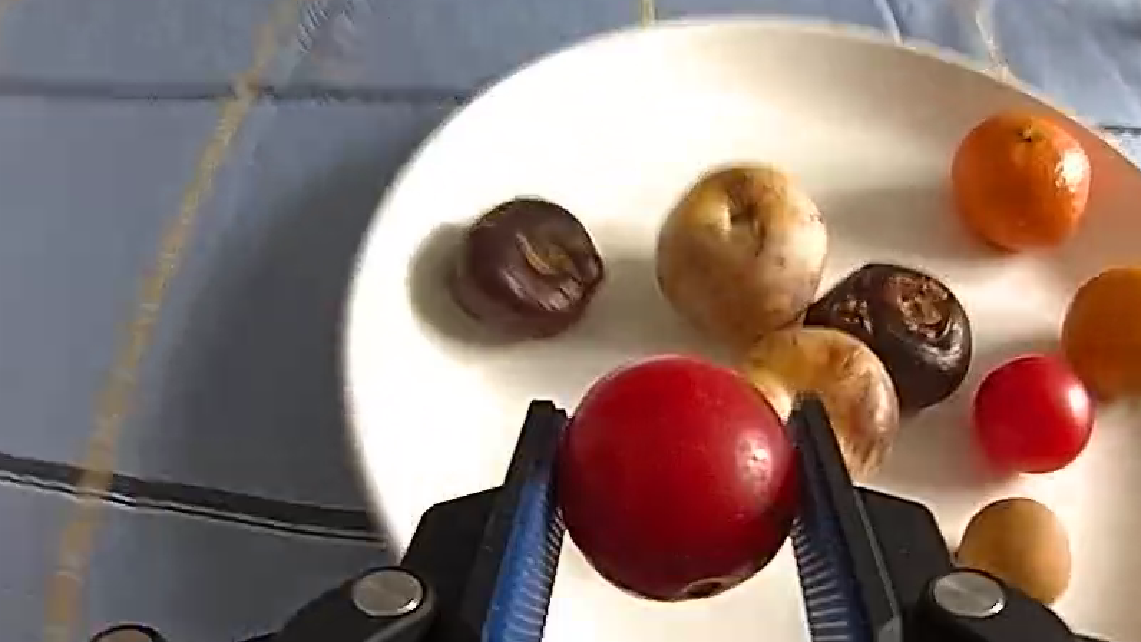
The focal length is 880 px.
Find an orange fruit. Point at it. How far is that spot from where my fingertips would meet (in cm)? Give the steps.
Where the fingertips would meet: pixel (672, 442), depth ≈ 13.1 cm
Orange fruit: pixel (1017, 169), depth ≈ 25.6 cm
Ahead = object depth - fingertip depth = 25.6 - 13.1 = 12.5 cm
Right of the fingertips ≈ 10.5 cm
Down from the fingertips ≈ -4.8 cm
Total distance = sqrt(ahead^2 + right^2 + down^2) = sqrt(12.5^2 + 10.5^2 + (-4.8)^2) = 17.0 cm
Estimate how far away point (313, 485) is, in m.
0.202
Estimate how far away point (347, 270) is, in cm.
25.2
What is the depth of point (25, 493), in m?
0.181
